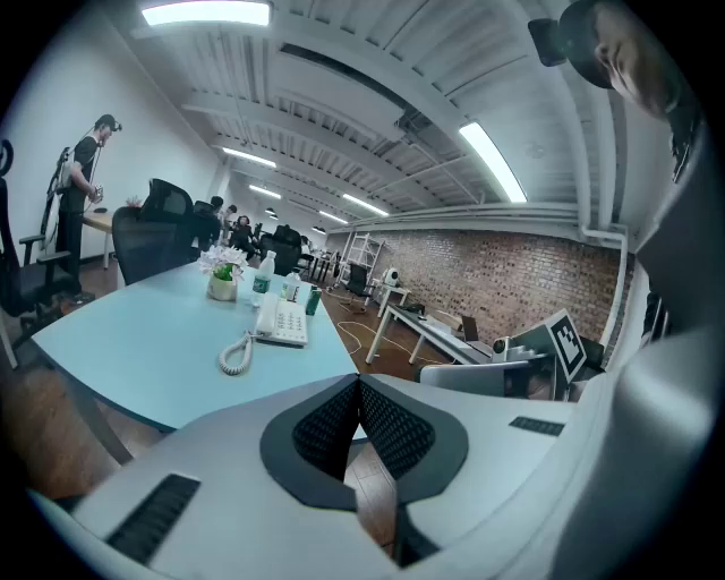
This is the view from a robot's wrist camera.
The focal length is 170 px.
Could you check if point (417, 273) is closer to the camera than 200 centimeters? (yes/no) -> No.
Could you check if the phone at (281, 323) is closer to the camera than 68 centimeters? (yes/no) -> Yes.
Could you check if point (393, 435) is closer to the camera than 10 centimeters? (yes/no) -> Yes.
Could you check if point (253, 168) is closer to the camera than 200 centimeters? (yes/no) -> No.
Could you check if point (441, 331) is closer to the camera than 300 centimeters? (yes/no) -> Yes.
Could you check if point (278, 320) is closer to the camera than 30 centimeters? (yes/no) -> No.
